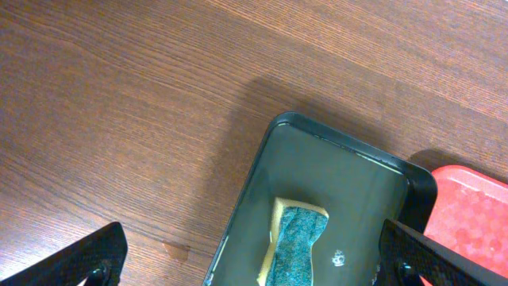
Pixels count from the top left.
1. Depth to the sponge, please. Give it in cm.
26.1 cm
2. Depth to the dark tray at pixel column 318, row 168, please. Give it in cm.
29.4 cm
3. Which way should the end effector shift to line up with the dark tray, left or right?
Right
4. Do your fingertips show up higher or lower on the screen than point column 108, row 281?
Higher
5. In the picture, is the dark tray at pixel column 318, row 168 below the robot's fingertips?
No
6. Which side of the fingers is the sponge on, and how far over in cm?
Right: 4.5 cm
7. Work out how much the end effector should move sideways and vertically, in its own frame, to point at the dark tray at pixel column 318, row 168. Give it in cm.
Right: 7.3 cm; down: 8.2 cm
